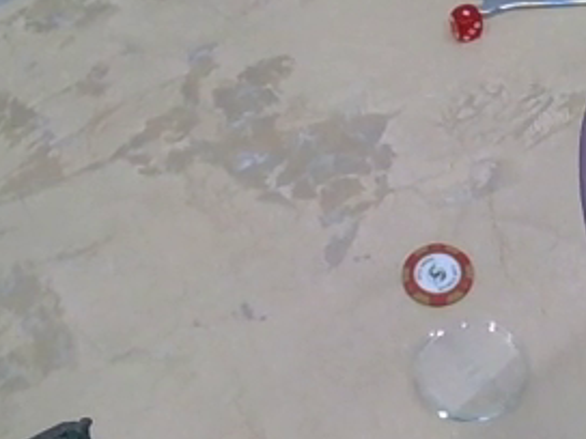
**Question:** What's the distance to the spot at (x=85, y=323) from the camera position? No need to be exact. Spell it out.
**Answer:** Fifty-four centimetres.

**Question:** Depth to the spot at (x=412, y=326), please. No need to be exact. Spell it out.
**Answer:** Fifty centimetres.

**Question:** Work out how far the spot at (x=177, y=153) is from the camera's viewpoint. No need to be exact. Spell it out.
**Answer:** Sixty centimetres.

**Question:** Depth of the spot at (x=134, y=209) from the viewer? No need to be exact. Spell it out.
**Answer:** Fifty-eight centimetres.

